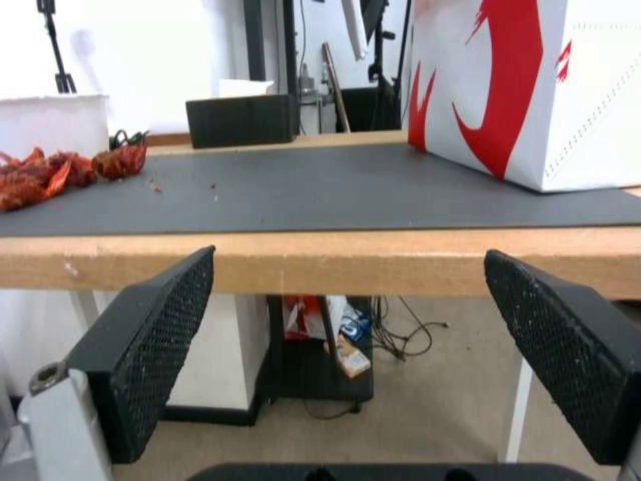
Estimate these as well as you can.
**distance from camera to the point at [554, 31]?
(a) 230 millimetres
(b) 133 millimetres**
(a)

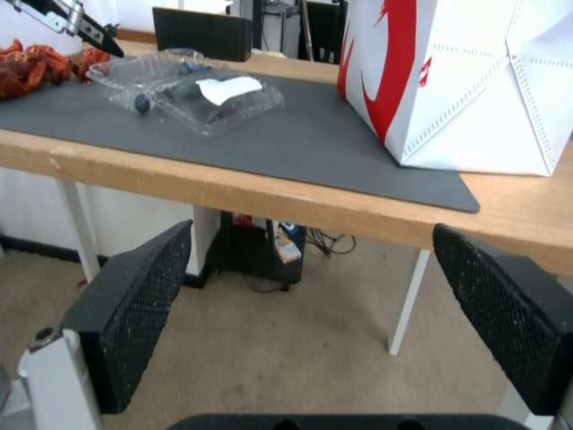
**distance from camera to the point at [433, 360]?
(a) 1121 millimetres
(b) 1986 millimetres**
(a)

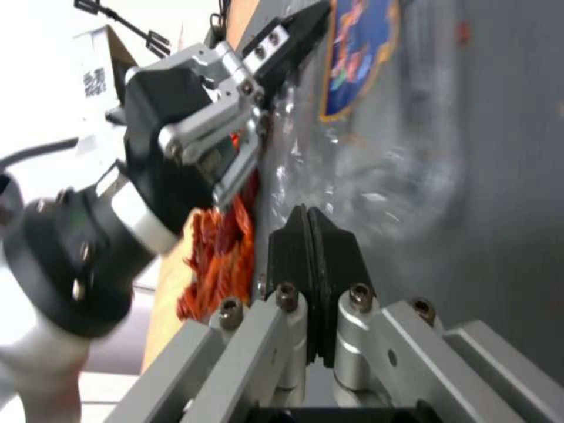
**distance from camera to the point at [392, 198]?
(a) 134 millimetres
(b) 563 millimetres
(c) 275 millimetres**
(a)

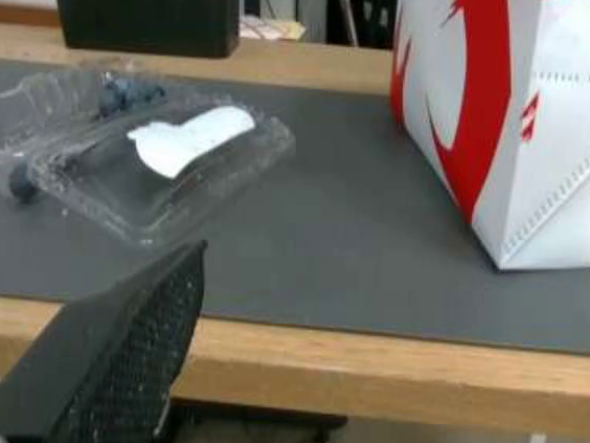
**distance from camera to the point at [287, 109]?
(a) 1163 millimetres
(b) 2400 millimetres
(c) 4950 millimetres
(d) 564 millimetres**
(d)

